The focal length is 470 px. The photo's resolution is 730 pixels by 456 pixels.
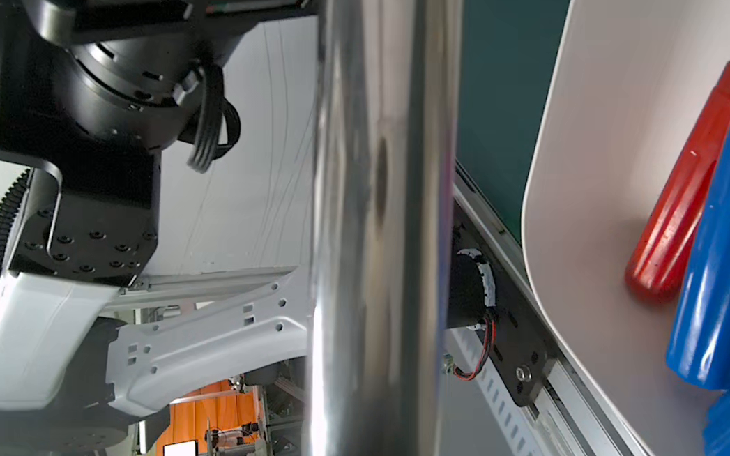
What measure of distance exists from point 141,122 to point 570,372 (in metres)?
0.303

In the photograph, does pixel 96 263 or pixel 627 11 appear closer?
pixel 627 11

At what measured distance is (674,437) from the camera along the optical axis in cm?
19.5

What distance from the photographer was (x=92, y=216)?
20.3 centimetres

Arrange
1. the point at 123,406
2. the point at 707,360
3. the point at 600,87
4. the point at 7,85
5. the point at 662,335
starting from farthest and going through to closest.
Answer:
the point at 123,406 → the point at 662,335 → the point at 600,87 → the point at 707,360 → the point at 7,85

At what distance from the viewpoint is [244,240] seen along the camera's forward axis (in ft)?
2.271

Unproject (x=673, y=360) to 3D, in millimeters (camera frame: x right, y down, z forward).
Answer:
(128, 52, 200)

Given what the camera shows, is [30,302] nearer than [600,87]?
No

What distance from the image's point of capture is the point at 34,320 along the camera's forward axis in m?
0.254

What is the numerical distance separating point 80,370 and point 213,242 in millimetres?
365

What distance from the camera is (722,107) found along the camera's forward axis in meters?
0.201

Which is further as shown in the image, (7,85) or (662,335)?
(662,335)

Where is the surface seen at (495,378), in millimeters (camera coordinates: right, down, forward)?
(113, 122, 413)

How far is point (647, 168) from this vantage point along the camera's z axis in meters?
0.238

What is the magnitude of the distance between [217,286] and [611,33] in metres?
0.629

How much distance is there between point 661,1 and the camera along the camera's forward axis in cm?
19.8

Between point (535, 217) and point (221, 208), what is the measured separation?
505 mm

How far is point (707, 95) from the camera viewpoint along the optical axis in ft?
0.736

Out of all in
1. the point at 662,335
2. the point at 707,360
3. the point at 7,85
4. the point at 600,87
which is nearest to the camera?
the point at 7,85

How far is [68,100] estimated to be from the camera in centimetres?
17.5

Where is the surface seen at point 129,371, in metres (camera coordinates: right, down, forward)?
(-0.170, 0.096, 0.333)

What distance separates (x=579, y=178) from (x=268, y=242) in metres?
0.537

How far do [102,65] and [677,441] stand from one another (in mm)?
260
